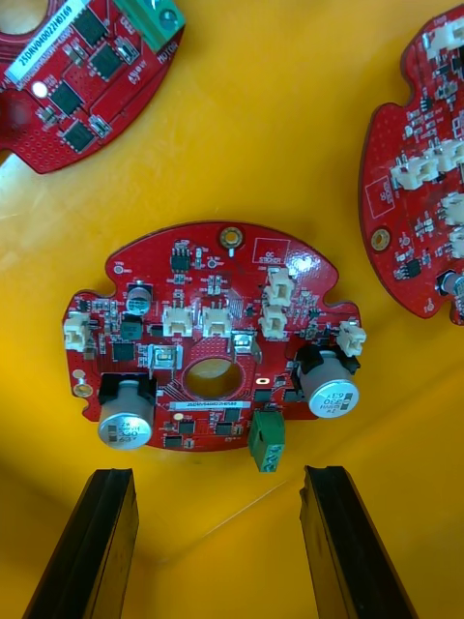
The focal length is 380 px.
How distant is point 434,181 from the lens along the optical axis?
0.338 feet

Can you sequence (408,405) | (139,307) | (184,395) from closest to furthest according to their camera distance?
(139,307), (184,395), (408,405)

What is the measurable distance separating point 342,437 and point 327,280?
0.250 feet

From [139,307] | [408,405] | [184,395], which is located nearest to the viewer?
[139,307]

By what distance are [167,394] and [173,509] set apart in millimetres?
65

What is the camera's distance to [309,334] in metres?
0.119

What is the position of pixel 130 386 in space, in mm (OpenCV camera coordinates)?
(-28, 26, 115)

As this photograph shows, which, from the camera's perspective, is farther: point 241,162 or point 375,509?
point 375,509

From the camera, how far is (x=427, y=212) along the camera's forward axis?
0.106 m

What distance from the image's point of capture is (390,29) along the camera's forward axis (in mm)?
99

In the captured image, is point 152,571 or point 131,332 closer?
point 131,332

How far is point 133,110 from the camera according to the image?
9.8cm

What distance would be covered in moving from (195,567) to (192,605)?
1.3 centimetres

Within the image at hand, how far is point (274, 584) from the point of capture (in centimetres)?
13.5

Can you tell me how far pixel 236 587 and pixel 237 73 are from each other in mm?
174

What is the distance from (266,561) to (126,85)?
16.5 cm

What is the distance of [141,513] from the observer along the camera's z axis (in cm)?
15.6

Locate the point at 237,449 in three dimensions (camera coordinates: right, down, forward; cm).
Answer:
(0.6, 5.8, 14.9)

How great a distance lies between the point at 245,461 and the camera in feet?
0.499

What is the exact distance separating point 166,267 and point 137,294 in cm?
1.1

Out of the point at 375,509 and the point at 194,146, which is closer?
the point at 194,146

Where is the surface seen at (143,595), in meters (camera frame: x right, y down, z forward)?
(-0.032, 0.120, 0.153)

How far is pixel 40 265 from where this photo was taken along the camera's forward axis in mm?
111
